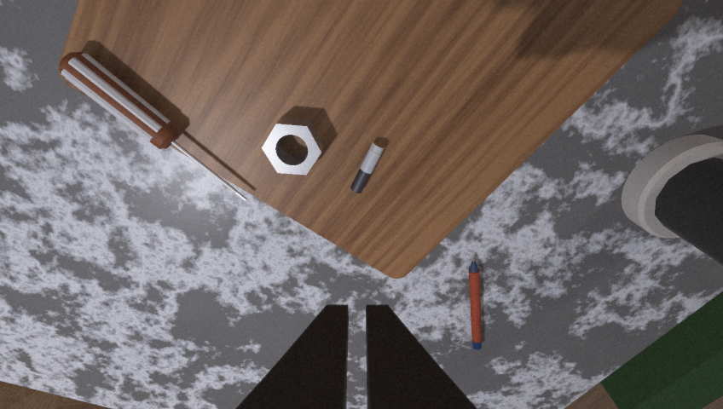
1. Range to the nut @ 287,159 in cm? A rough figure will do. Digits only.
27
2. What depth does the camera see the spot at 622,394 at in cm? A rough figure will do. Digits only.
131
3. distance from camera to the screwdriver @ 125,104 in cm? A rough figure will do. Digits only.
23
4. What distance is the pen @ 475,305 from the camera at in cm? A rough figure will do. Digits only.
35
5. How far from the camera would you say the battery @ 367,167 is in cm? A rough figure will do. Digits only.
27
